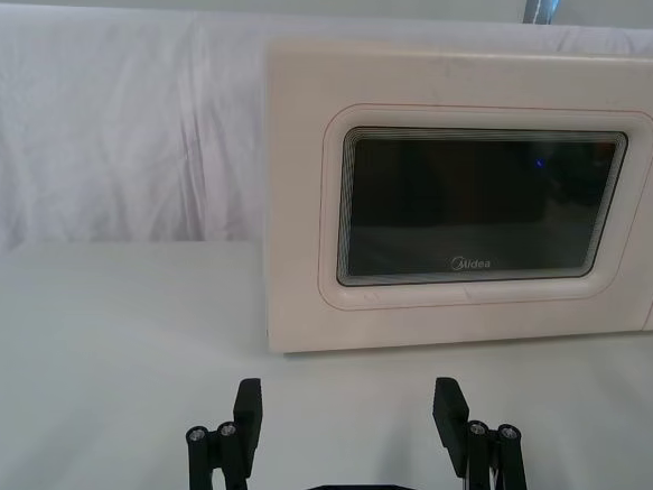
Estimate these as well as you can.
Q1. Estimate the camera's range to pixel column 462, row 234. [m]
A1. About 0.359 meters

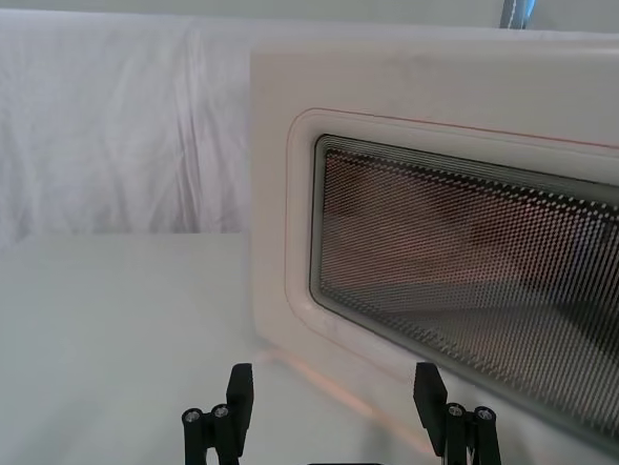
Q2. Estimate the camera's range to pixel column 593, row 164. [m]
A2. About 0.177 meters

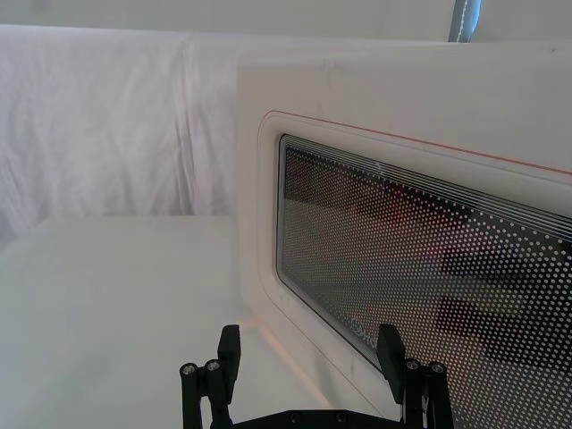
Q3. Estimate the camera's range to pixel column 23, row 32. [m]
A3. About 0.579 meters

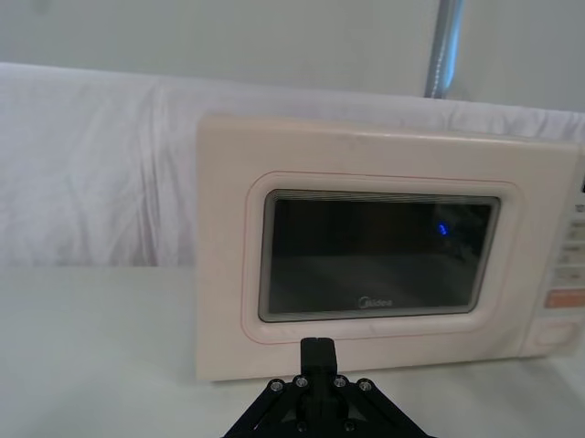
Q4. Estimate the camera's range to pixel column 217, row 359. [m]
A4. About 0.328 meters

